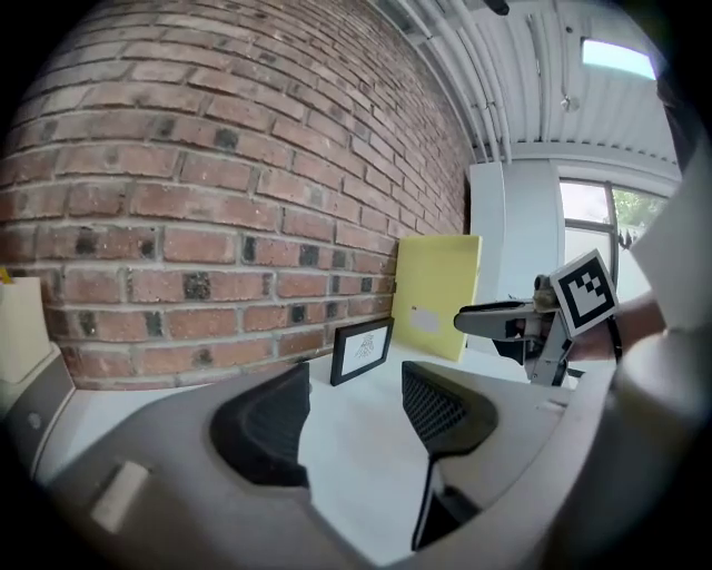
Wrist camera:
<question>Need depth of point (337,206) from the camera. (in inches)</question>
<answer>13.7 inches.</answer>
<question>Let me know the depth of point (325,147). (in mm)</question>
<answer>298 millimetres.</answer>
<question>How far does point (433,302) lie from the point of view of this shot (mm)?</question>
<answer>432 millimetres.</answer>
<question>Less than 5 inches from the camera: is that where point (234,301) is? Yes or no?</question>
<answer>No.</answer>
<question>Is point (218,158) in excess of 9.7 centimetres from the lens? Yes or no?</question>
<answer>Yes.</answer>
